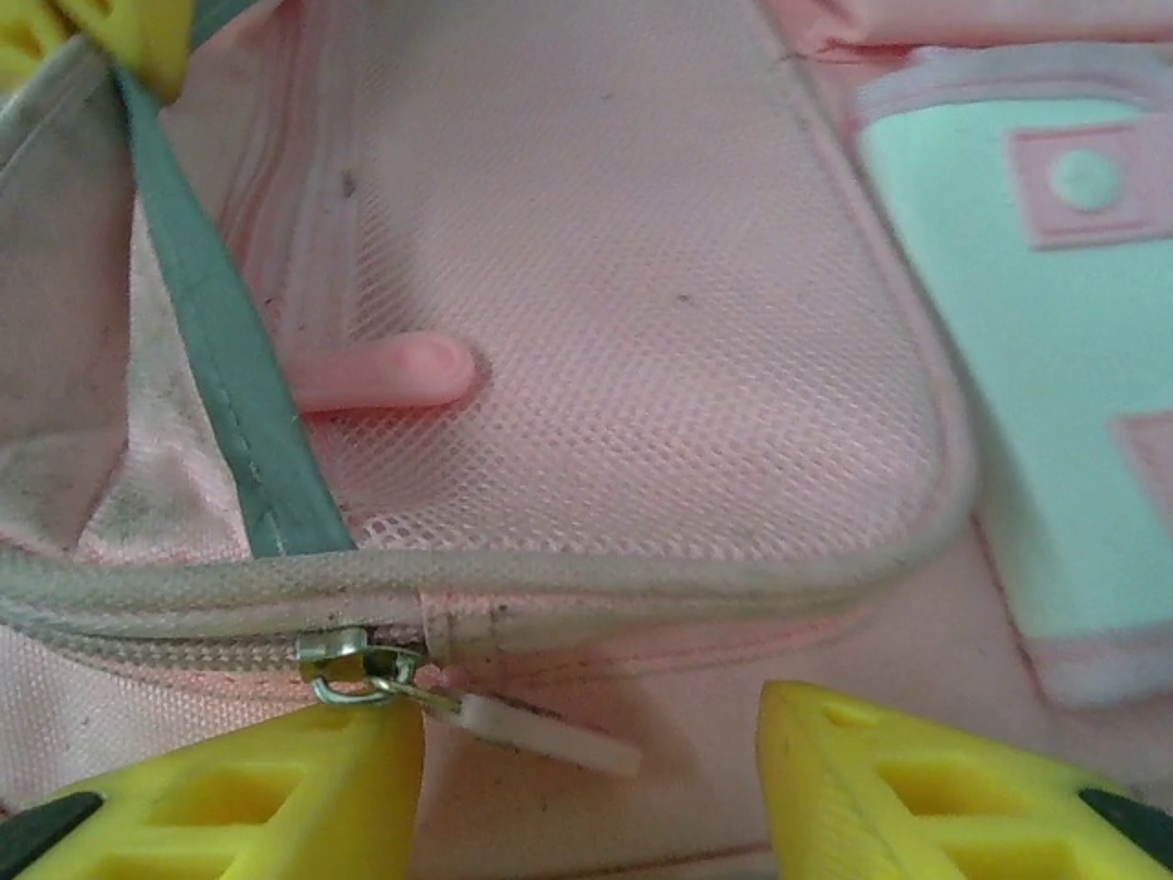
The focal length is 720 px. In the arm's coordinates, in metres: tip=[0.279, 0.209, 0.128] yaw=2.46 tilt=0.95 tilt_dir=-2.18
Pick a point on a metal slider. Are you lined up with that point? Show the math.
Metal slider: at (358, 664)
Spot straight below the gripper: (601, 734)
Gap right in the image ≈ -0.025 m
Gap up in the image ≈ 0.003 m
Image right, in the arm's axes = (cos(yaw), sin(yaw)) = (cos(2.46), sin(2.46)) = (-0.777, 0.630)
Image up, in the arm's axes = (-sin(yaw), cos(yaw)) = (-0.630, -0.777)
Move = gap right × image right + gap up × image up = -0.025 × (-0.777, 0.630) + 0.003 × (-0.630, -0.777) = (0.018, -0.018) m
Goal = tip + move = (0.279, 0.209) + (0.018, -0.018) = (0.297, 0.191) m
Distance to move = √(0.018² + (-0.018)²) = 0.025 m
Lined up (within 0.02 m)? 0.025 ≥ 0.02, so no
